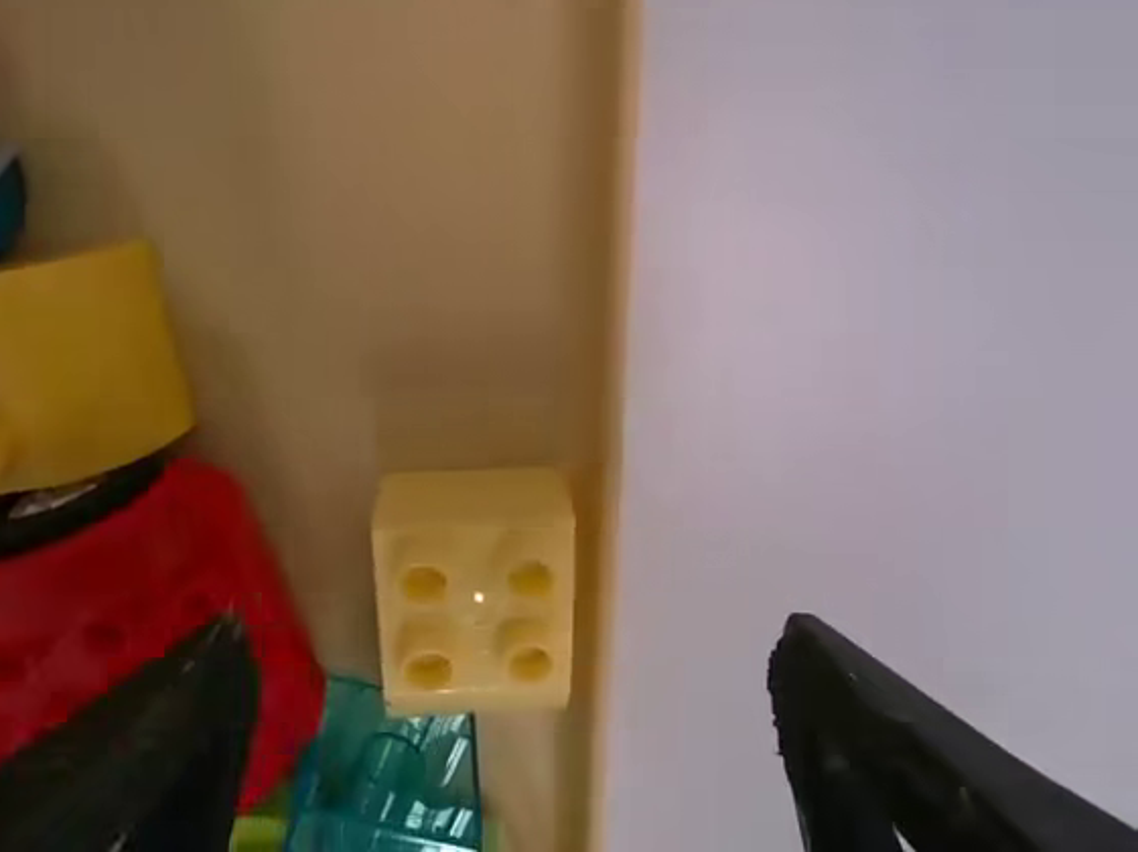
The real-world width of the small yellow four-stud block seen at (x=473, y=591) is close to 3 centimetres.
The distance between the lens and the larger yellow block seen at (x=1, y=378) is 11 centimetres.
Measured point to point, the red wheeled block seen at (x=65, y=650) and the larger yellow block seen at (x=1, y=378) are 4 centimetres apart.
